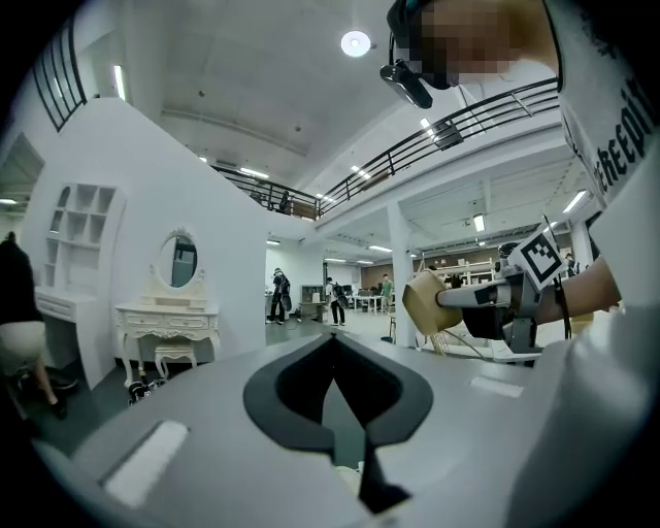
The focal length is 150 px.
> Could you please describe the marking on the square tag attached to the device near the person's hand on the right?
Black-and-white square fiducial pattern
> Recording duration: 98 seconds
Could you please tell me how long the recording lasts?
98 seconds
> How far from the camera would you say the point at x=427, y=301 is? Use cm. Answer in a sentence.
As far as I can tell, the point at x=427, y=301 is 22 cm from the camera.
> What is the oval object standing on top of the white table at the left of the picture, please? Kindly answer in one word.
Mirror
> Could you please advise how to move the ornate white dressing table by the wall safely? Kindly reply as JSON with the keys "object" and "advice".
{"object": "white dressing table", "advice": "Have two people lift it by its sturdy frame, keep it upright, and avoid knocking the mirror or dragging the curved legs."}
